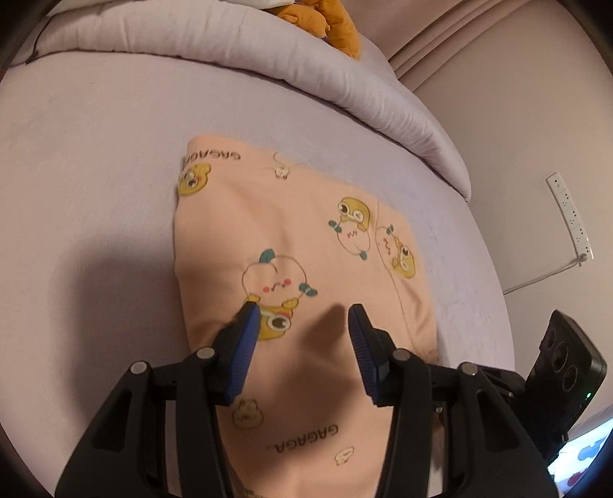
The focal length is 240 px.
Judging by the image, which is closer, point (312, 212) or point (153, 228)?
point (153, 228)

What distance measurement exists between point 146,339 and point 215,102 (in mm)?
201

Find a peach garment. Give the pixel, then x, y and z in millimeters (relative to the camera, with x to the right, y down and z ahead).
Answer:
(287,230), at (-11, -11, 132)

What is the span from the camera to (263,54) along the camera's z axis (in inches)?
7.69

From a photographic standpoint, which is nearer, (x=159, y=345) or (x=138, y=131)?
(x=159, y=345)

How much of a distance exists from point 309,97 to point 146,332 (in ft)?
1.064

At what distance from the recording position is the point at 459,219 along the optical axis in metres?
0.477

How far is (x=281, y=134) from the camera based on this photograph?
0.672 feet

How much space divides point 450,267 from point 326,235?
265 mm

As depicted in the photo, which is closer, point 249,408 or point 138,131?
point 249,408

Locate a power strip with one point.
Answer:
[571,215]

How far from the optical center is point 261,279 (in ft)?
0.372

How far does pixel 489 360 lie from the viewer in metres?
0.301

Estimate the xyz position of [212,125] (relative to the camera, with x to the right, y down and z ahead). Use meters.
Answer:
(-0.078, -0.103, 0.161)

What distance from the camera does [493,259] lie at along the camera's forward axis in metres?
0.856

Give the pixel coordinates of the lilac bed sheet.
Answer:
(96, 172)

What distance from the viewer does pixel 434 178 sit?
0.478 metres

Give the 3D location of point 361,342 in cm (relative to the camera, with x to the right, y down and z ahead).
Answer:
(2.3, 4.0, 9.4)

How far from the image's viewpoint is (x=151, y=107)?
0.132 metres

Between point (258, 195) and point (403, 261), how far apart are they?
0.130 m
